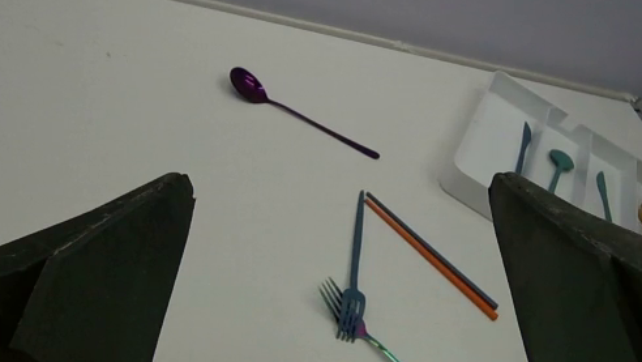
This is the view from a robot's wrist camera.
How big is the gap between the gripper tips and the orange stick at (x=424, y=252)?
[1] 426 millimeters
[2] 134 millimeters
[3] 239 millimeters
1
How far am I from the teal fork at (x=332, y=294), measured at the fingertips?
[1] 666 millimeters
[2] 359 millimeters
2
